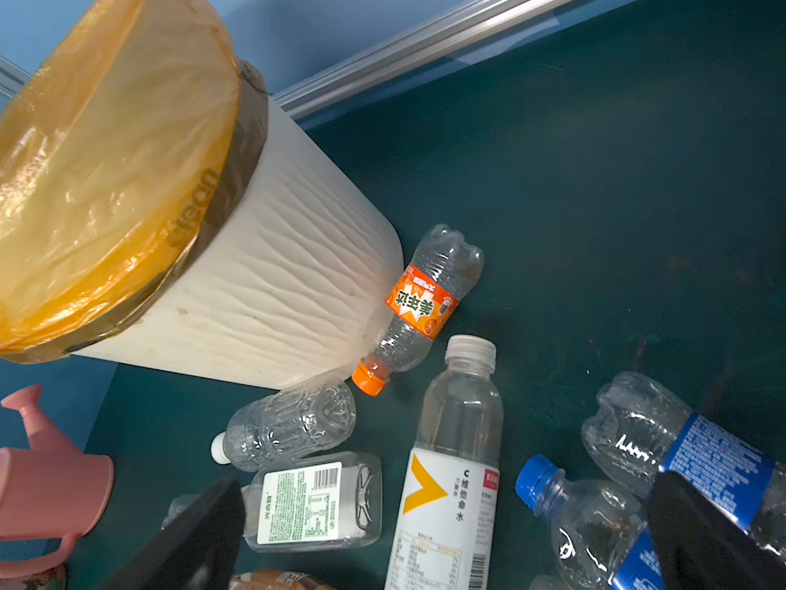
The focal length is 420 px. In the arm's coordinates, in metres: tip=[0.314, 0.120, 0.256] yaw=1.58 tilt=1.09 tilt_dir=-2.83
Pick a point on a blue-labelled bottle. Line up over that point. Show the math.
Blue-labelled bottle: at (645, 435)
Spot straight below the gripper: (598, 512)
Gap right in the image ~ 0.034 m
Gap up in the image ~ 0.035 m
Image right, in the arm's axes = (cos(yaw), sin(yaw)) = (cos(1.58), sin(1.58)) = (-0.009, 1.000)
Image up, in the arm's axes = (-sin(yaw), cos(yaw)) = (-1.000, -0.009)
Move = gap right * image right + gap up * image up = 0.034 * (-0.009, 1.000) + 0.035 * (-1.000, -0.009) = (-0.035, 0.034) m
Target = tip + move = (0.314, 0.120) + (-0.035, 0.034) = (0.279, 0.154) m
Length of the move = sqrt((-0.035)**2 + 0.034**2) = 0.049 m
Lined up before the move (within 0.02 m)? 0.049 >= 0.02, so no
